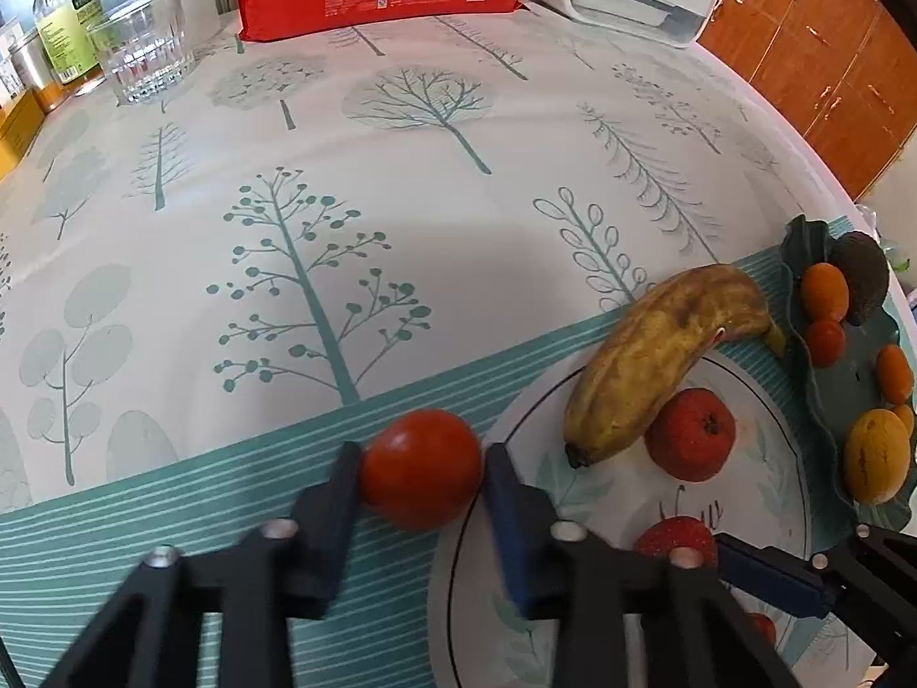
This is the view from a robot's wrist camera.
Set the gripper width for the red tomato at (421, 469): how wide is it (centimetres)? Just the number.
3.2
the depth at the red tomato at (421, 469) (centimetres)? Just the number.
10.4
